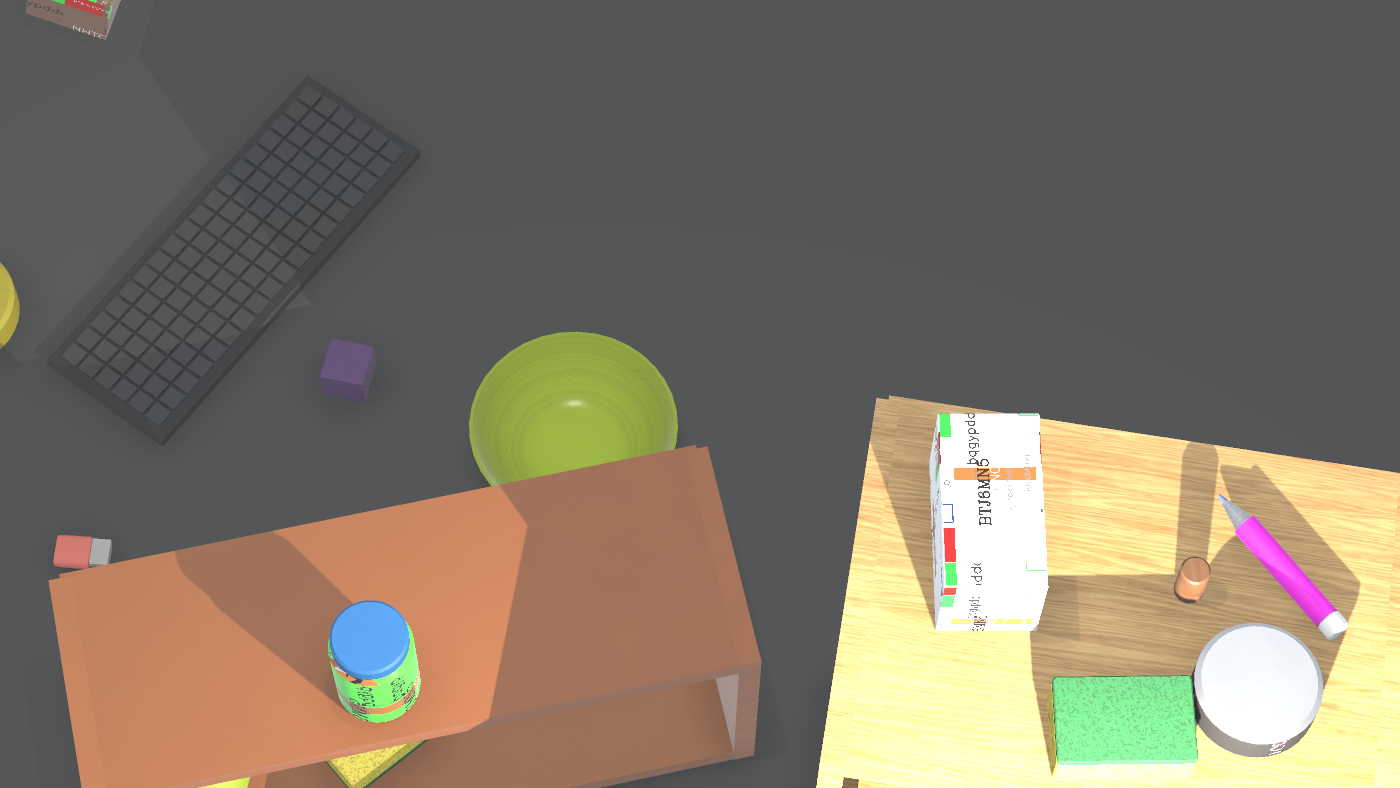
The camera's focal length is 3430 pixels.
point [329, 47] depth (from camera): 10.3 feet
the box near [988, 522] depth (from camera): 7.4 feet
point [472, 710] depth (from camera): 8.6 feet
